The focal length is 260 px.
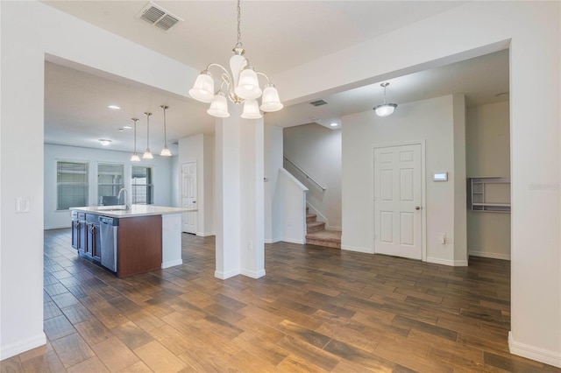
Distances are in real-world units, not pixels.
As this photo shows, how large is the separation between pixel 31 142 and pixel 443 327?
3836 mm

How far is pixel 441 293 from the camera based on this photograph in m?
3.08

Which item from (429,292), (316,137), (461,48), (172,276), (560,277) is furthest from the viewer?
(316,137)

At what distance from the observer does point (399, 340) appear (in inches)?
84.7

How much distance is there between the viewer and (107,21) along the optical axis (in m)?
2.39

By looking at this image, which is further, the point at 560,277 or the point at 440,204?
the point at 440,204

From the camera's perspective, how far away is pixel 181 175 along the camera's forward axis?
25.6ft

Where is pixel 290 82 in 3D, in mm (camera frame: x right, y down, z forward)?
(133, -1368, 3385)

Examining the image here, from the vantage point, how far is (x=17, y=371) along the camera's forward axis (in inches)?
70.3

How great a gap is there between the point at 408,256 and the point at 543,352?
276cm

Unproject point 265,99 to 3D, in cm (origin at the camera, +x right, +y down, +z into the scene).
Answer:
(-12, -69, 202)

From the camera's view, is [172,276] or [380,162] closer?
[172,276]

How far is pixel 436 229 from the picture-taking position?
4.36 m

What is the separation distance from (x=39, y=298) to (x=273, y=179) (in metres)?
4.57

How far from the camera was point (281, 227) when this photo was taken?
20.6 ft

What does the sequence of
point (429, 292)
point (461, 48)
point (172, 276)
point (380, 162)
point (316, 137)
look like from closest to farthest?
point (461, 48)
point (429, 292)
point (172, 276)
point (380, 162)
point (316, 137)

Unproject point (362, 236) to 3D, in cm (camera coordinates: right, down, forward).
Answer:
(163, 100, 511)

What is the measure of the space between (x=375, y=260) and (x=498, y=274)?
1.69 m

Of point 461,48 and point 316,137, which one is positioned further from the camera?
point 316,137

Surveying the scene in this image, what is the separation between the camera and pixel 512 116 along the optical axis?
6.63ft

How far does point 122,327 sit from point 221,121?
268cm

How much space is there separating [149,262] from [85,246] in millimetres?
1605

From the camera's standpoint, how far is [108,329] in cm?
233
